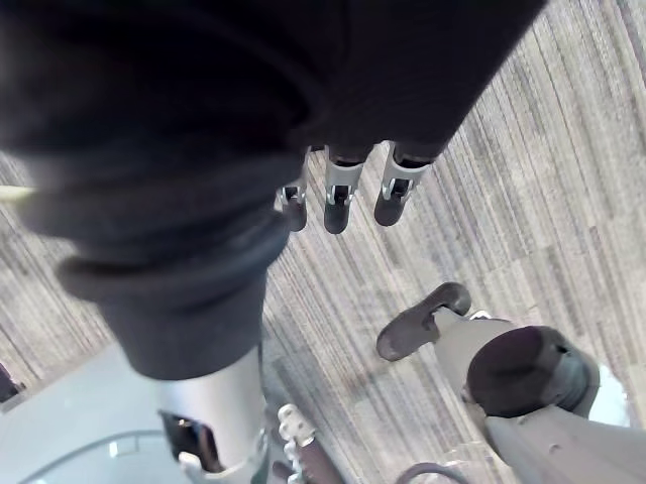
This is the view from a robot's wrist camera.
### Can you tell how far point column 65, row 341 is from the camera?
A: 97 centimetres
B: 38 centimetres
C: 60 centimetres
C

### Estimate depth: point column 468, row 432.
A: 62 centimetres
B: 32 centimetres
A

### Which is the more distant of point column 193, row 283 and point column 210, row 426?
A: point column 210, row 426
B: point column 193, row 283
A

### Distance of point column 613, row 58 from the lens?
A: 46 centimetres
B: 23 centimetres
A

### What depth does the camera see point column 294, row 276 at?
A: 100 centimetres
B: 324 centimetres
C: 180 centimetres
D: 56 centimetres
D

